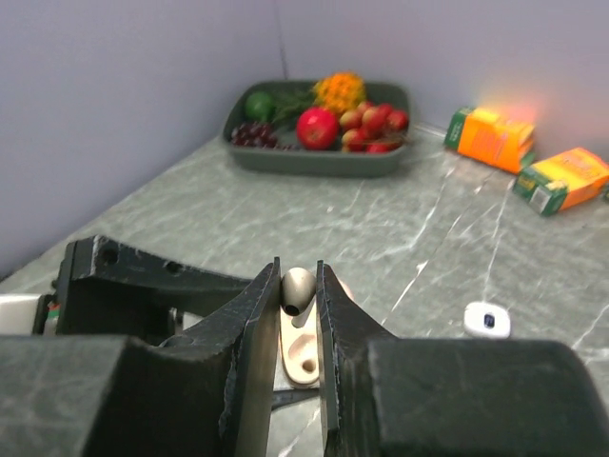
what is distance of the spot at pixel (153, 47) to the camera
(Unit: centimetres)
64.4 cm from the camera.
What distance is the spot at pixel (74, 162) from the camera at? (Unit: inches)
It's roughly 24.5 in from the lens.
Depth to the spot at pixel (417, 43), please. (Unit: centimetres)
The depth is 69.0 cm.
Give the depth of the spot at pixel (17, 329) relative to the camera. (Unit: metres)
I'd say 0.153 m.
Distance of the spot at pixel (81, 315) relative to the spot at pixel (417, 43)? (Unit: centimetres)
Straight line: 71.3 cm.
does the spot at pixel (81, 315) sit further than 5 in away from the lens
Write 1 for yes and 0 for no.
1
